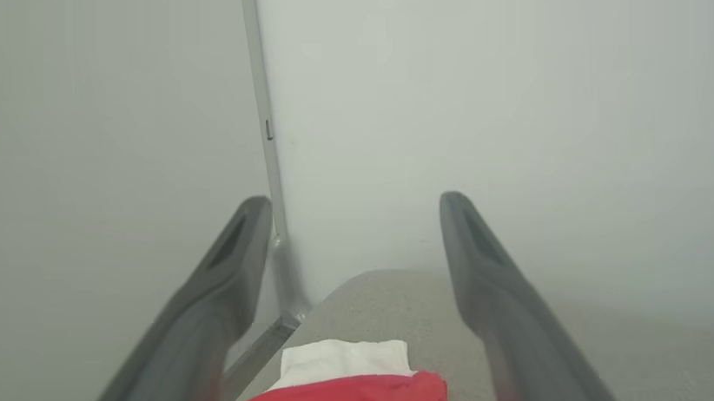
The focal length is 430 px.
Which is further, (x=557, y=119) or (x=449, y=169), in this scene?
(x=449, y=169)

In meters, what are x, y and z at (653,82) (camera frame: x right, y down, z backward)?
(0.350, -0.140, -0.475)

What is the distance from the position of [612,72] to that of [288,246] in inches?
25.14

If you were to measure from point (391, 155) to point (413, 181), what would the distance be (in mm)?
56

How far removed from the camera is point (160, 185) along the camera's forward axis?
1.890 feet

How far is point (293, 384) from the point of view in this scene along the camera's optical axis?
370 millimetres

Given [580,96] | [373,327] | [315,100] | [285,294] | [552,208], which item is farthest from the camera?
[285,294]

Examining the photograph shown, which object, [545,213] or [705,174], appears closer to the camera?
[705,174]

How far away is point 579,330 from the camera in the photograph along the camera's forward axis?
1.367 ft

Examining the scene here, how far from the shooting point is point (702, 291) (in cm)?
54.0

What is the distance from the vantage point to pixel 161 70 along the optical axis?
547mm

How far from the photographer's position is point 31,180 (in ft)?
1.446

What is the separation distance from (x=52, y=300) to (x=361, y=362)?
35.6 centimetres

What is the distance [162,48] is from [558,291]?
0.654 meters

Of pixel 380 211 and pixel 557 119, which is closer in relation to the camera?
pixel 557 119

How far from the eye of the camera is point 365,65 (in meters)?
0.646

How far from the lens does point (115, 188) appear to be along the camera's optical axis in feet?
1.710

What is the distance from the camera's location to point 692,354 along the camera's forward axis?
376mm

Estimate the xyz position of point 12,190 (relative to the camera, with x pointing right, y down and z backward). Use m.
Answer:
(-0.344, -0.010, -0.428)

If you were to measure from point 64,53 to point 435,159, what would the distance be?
0.486 m

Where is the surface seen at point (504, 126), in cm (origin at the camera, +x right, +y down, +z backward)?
(20.4, -10.4, -58.1)

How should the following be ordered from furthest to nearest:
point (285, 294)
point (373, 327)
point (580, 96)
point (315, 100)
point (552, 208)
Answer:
point (285, 294) > point (315, 100) > point (552, 208) > point (580, 96) > point (373, 327)

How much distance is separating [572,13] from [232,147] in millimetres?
515
